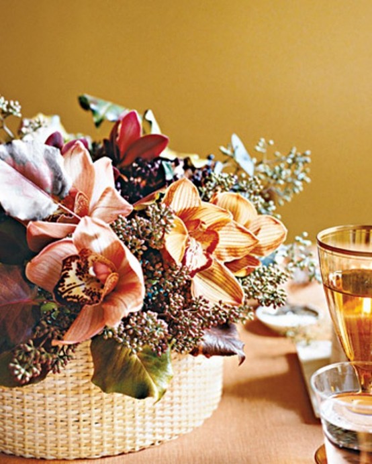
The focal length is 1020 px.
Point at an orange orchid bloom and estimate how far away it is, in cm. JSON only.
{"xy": [90, 278], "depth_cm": 81.9}
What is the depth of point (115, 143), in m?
0.984
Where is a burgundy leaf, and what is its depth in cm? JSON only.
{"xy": [221, 342], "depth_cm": 93.0}
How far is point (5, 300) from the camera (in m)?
0.839
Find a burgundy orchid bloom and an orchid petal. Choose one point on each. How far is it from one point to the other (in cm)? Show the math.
Burgundy orchid bloom: pixel (133, 141), depth ≈ 97.4 cm
Orchid petal: pixel (125, 292), depth ≈ 80.0 cm
Difference in the image plane ≈ 13.4 cm
Depth difference = 97.4 - 80.0 = 17.4 cm
Straight-line distance = √(difference in the image plane² + depth difference²) = √(13.4² + 17.4²) = 22.0 cm
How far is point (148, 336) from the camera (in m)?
0.837
